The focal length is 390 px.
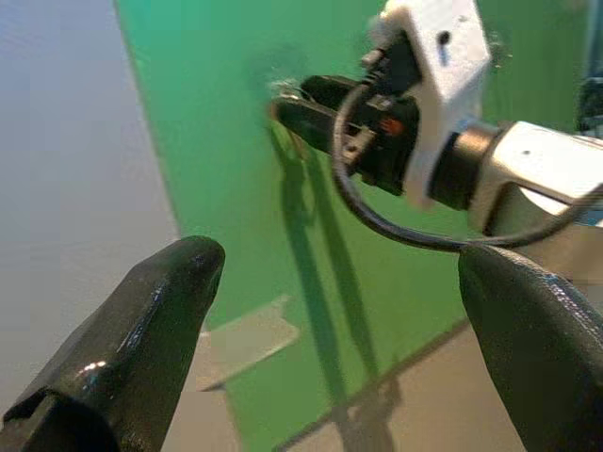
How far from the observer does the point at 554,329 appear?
0.223 feet

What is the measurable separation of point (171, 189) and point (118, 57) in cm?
8.0

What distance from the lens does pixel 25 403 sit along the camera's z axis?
53 mm

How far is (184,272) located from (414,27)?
0.407 ft

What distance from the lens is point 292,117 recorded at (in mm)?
239

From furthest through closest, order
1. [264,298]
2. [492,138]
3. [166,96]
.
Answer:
[264,298] > [166,96] > [492,138]

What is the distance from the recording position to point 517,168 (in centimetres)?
16.7

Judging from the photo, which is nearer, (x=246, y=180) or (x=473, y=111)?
(x=473, y=111)

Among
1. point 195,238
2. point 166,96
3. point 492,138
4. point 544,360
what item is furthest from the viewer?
point 166,96

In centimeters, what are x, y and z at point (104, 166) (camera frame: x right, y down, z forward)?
(-11.8, -3.4, 22.4)

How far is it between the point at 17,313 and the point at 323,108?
0.689ft

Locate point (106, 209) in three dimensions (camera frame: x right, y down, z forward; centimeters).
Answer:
(-11.9, -0.9, 23.1)

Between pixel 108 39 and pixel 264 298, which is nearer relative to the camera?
pixel 108 39

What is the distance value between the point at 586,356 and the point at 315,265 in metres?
0.255

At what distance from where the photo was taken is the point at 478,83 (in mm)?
172

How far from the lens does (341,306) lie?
1.113 ft

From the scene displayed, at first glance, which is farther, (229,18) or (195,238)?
(229,18)

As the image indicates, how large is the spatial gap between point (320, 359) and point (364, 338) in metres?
0.051

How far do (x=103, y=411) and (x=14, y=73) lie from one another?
20.8 cm

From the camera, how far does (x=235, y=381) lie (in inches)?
11.66

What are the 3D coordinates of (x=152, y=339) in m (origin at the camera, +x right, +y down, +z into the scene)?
(-0.026, 0.020, 0.065)

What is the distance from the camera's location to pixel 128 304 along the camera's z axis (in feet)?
0.217

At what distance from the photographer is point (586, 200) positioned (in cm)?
15.1
